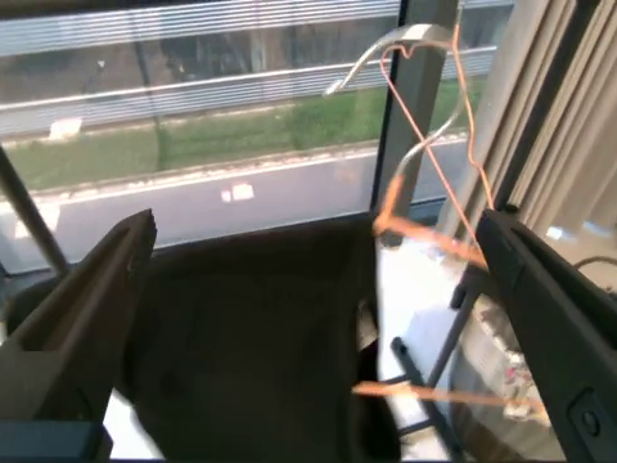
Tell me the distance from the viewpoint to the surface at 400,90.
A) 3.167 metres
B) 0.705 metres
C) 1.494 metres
C
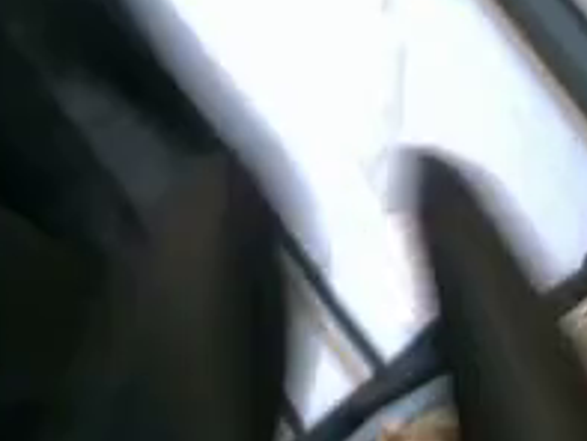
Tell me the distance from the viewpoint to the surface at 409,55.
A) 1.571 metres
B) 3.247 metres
A
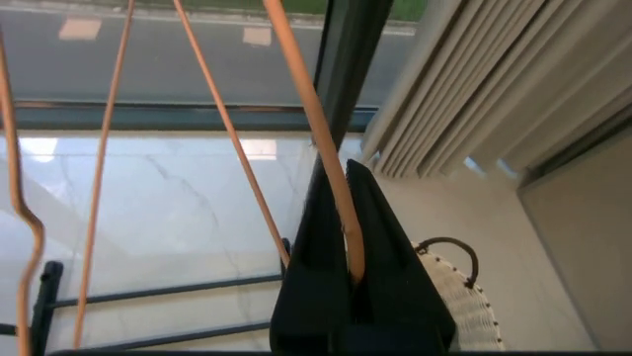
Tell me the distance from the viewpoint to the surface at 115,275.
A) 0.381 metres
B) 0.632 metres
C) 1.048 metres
C
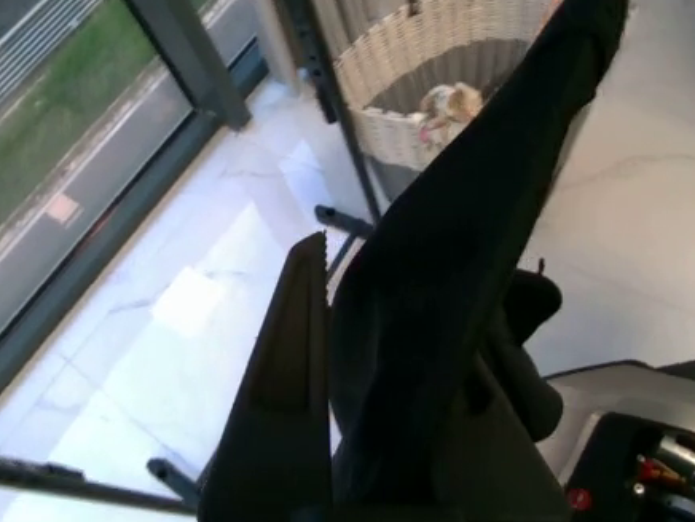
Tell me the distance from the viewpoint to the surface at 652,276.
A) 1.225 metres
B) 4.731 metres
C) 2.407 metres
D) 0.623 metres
A
